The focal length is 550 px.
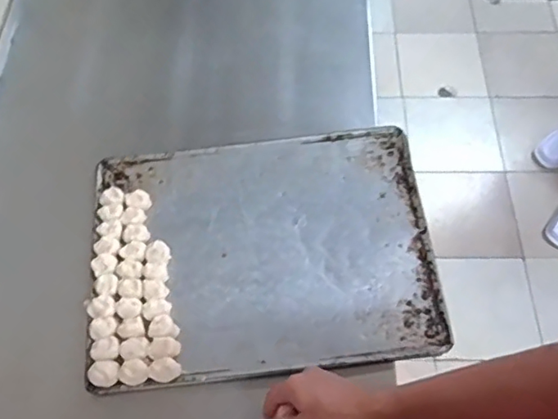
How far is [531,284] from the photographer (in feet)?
5.159

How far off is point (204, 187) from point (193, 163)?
1.64 inches

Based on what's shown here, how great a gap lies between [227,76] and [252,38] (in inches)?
3.41

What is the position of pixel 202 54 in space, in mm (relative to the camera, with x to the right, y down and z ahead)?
(-128, -259, 916)

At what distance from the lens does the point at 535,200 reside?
1.707 m

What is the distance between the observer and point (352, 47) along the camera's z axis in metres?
0.896

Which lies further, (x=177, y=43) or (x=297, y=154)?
(x=177, y=43)

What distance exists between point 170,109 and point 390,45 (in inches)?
49.66

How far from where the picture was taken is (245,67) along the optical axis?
35.77 inches

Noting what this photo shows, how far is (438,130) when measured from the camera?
1.860 metres

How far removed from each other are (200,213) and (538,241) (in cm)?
122.0

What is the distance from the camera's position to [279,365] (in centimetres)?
67.3

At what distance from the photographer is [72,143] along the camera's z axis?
0.893 metres

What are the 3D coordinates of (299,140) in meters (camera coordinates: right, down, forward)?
(0.031, -0.103, 0.814)

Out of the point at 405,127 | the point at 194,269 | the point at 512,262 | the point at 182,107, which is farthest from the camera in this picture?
the point at 405,127

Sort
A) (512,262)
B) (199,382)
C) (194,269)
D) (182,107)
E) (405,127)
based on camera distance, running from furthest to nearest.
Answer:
(405,127) > (512,262) > (182,107) > (194,269) > (199,382)

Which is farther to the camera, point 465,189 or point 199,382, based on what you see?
point 465,189

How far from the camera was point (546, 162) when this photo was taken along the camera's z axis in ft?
5.743

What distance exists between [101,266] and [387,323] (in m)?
0.373

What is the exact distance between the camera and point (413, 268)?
0.721 metres

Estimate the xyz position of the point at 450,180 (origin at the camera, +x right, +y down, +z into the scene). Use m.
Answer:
(0.542, -0.092, 1.732)

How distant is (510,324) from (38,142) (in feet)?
4.235

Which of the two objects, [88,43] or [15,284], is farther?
[88,43]
